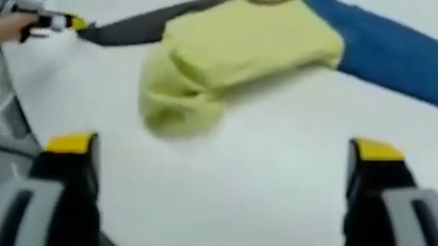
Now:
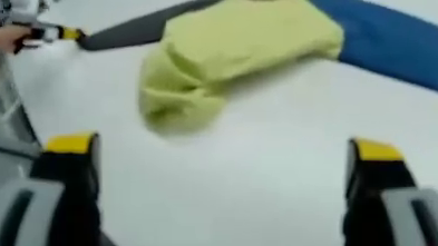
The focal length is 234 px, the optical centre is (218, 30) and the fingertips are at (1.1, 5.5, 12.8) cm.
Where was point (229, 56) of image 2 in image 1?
[231, 62]
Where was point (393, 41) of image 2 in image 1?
[393, 53]
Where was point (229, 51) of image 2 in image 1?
[231, 57]
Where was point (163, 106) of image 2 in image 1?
[164, 109]
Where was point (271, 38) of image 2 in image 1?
[273, 45]
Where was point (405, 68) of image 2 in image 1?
[403, 81]
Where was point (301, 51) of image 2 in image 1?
[302, 60]
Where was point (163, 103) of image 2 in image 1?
[165, 106]
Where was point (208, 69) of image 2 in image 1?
[211, 75]
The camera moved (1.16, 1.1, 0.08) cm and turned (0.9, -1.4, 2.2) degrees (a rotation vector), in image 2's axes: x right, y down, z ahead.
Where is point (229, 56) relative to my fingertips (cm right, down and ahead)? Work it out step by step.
In image 1: (231, 62)
Lens distortion: small
With the camera's turn undone = (231, 62) rotated by (-0.9, 1.4, -2.2) degrees = (238, 65)
Parallax in x = 238 - 229 = 9 px, too small to triangulate
Depth: about 26.9 cm
Right of the camera = (x - centre x) * depth / focal length = (229 - 218) * 26.9 / 234 = 1.3 cm
Down from the camera = (y - centre y) * depth / focal length = (56 - 30) * 26.9 / 234 = 3.0 cm
From the fingertips = (right, down, depth) - fingertips = (1.3, 3.0, 26.9) - (1.1, 5.5, 12.8) = (0.2, -2.5, 14.1) cm
Is that point where the fingertips would close? no
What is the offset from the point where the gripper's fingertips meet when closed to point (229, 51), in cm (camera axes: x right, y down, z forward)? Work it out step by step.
In image 1: (231, 57)
Lens distortion: small
With the camera's turn undone = (231, 57) rotated by (-0.9, 1.4, -2.2) degrees = (238, 60)
Parallax in x = 238 - 229 = 9 px, too small to triangulate
Depth: about 28.2 cm
Right of the camera = (x - centre x) * depth / focal length = (229 - 218) * 28.2 / 234 = 1.3 cm
Down from the camera = (y - centre y) * depth / focal length = (51 - 30) * 28.2 / 234 = 2.5 cm
From the fingertips = (right, down, depth) - fingertips = (1.3, 2.5, 28.2) - (1.1, 5.5, 12.8) = (0.2, -3.0, 15.4) cm
Is that point where the fingertips would close? no
